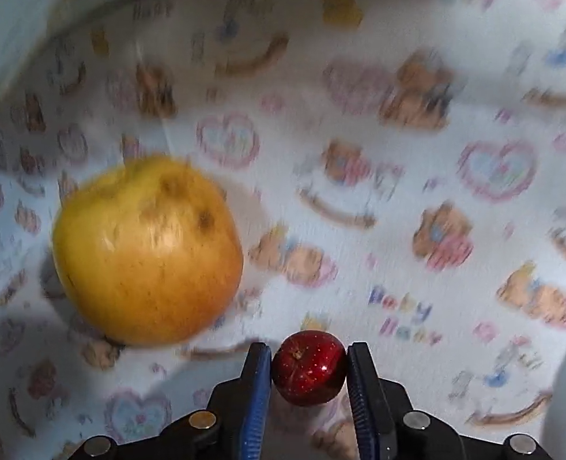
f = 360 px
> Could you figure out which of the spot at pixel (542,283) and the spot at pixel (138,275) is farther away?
the spot at pixel (542,283)
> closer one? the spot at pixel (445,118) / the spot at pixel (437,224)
the spot at pixel (445,118)
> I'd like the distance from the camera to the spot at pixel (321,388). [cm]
10.6 centimeters
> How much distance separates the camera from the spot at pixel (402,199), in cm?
16.3 centimeters
